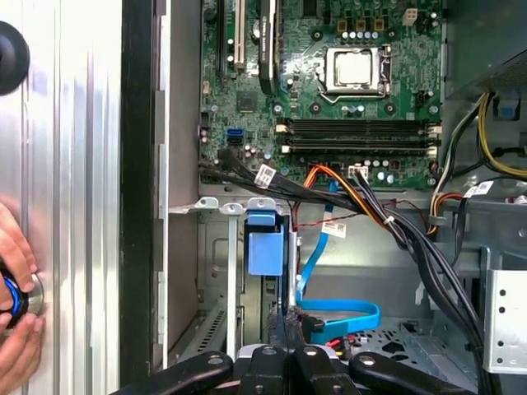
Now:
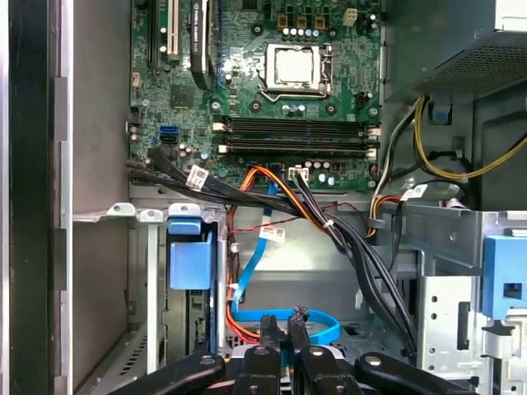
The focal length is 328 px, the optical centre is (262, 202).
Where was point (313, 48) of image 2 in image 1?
[372, 49]
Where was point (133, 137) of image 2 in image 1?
[204, 139]
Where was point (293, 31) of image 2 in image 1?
[352, 34]
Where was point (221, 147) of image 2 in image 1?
[284, 148]
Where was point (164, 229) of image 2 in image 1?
[242, 220]
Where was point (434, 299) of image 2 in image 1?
[502, 293]
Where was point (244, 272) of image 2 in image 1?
[307, 265]
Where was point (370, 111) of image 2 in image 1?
[431, 109]
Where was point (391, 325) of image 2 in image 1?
[456, 320]
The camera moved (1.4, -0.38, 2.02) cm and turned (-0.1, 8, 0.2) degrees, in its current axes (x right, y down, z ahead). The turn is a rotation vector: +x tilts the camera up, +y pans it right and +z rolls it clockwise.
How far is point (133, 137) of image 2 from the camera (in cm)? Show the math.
Match in image 1: (204, 139)
Lens distortion: small
With the camera's turn undone = (204, 139) rotated by (0.1, -8, -0.2) degrees = (155, 136)
Parallax in x = 155 - 133 = 22 px
Pixels from centre = 155 - 262 = -107 px
Depth = (focal length × move right - pixels from centre × move ahead) / parallax = (328 × 1.4 - (-107) × 2.02) / 22 = (459.2 - (-216.14)) / 22 = 675.34 / 22 = 30.7 cm
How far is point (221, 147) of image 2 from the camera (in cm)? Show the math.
Match in image 1: (284, 148)
Lens distortion: small
With the camera's turn undone = (284, 148) rotated by (0.1, -8, -0.2) degrees = (238, 147)
Parallax in x = 238 - 221 = 17 px
Pixels from centre = 238 - 262 = -24 px
Depth = (focal length × move right - pixels from centre × move ahead) / parallax = (328 × 1.4 - (-24) × 2.02) / 17 = (459.2 - (-48.48)) / 17 = 507.68 / 17 = 29.9 cm
